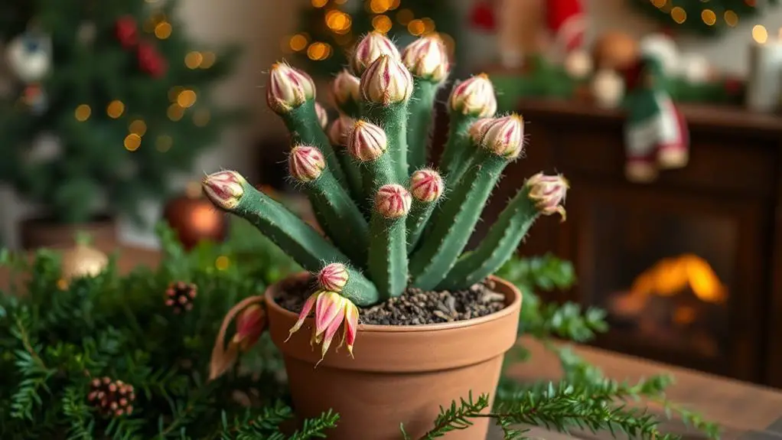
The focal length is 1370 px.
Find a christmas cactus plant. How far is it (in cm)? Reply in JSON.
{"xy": [391, 183], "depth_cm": 84.1}
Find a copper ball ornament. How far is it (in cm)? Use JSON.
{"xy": [194, 218], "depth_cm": 166.1}
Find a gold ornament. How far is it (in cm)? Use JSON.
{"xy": [82, 262], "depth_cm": 123.3}
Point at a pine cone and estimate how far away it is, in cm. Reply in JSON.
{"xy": [112, 397], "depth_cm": 90.2}
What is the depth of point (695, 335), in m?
2.311
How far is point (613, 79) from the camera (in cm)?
234.8
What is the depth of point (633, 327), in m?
2.394
